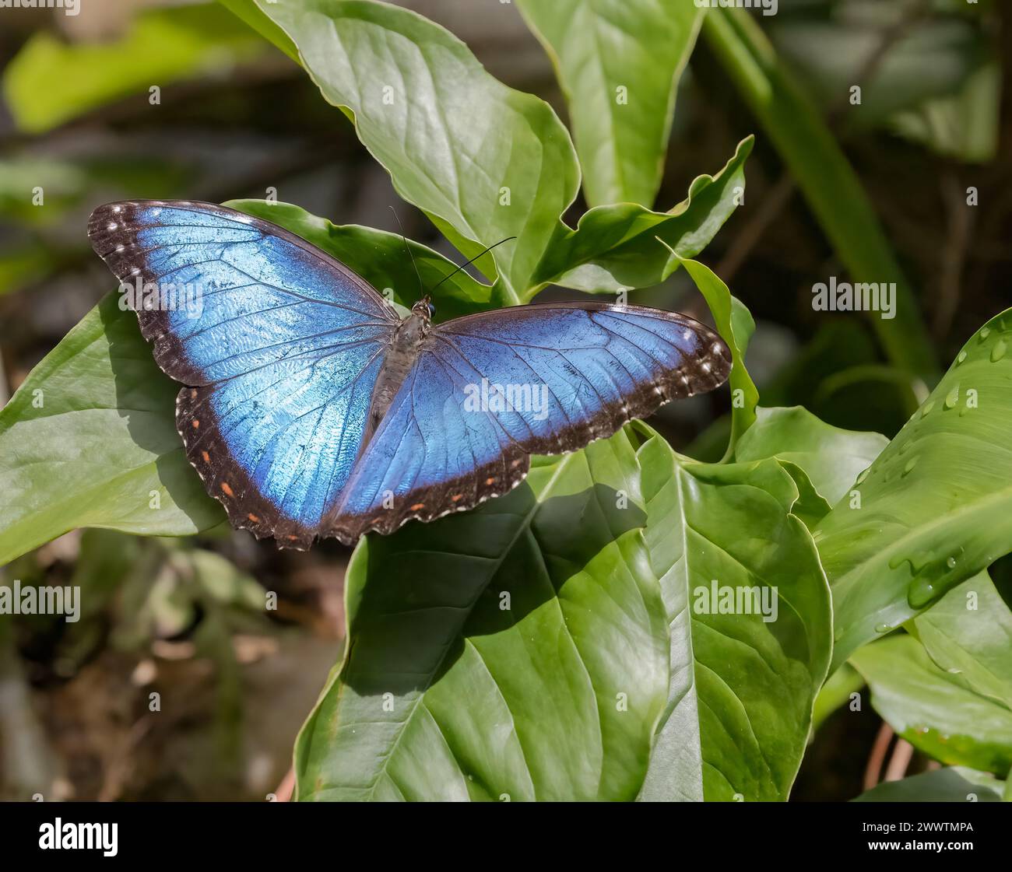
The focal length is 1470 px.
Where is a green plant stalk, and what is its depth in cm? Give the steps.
Pixel: (822, 179)
Opposite edges: (722, 9), (937, 379)
Size in pixels = √((937 - 722)² + (379 - 9)²) = 428 px
Physical size ≈ 9.4 cm
Distance = focal length · physical size / size in pixels = 1470 · 9.4 / 428 = 32.3 cm
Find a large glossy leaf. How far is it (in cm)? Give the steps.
Pixel: (499, 650)
Opposite edges: (317, 800), (644, 517)
Size in pixels = √((644 - 317)² + (800 - 517)²) = 432 px
Physical size ≈ 6.7 cm
Distance = focal length · physical size / size in pixels = 1470 · 6.7 / 432 = 22.8 cm
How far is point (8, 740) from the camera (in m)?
0.328
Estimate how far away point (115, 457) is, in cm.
23.8
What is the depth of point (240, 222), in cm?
24.6
